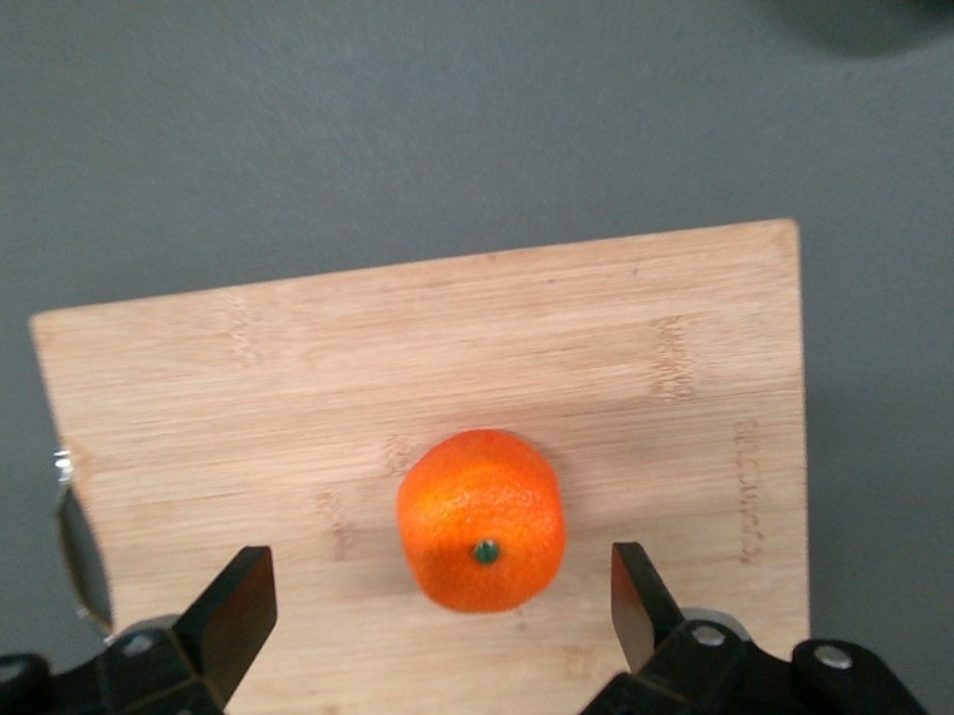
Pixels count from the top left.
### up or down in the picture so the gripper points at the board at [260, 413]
Up

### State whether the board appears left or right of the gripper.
Left

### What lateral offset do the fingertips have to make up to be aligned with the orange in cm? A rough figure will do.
Right by 1 cm

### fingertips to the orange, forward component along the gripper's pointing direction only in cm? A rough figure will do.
4 cm

